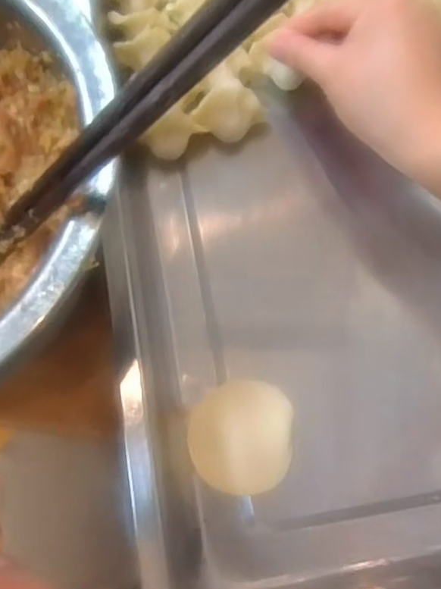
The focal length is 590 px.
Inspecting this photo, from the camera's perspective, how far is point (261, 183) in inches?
15.51

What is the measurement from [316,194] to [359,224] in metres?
0.035

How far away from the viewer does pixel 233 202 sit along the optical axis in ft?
1.269

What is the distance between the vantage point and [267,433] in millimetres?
328

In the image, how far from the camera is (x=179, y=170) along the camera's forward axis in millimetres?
386

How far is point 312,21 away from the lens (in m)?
0.358

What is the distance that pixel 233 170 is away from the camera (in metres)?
0.394

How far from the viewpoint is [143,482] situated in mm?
273

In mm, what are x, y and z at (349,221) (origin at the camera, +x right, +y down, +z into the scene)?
(84, -49, 388)

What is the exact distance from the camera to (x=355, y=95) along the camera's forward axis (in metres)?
0.328

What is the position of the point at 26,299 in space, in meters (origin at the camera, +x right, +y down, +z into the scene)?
(-0.074, 0.001, 0.220)

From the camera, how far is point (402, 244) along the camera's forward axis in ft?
1.249

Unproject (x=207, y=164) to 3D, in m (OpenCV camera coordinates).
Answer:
(-0.010, -0.089, 0.392)

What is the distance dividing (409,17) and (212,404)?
238mm

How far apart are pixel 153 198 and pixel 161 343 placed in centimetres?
9.8
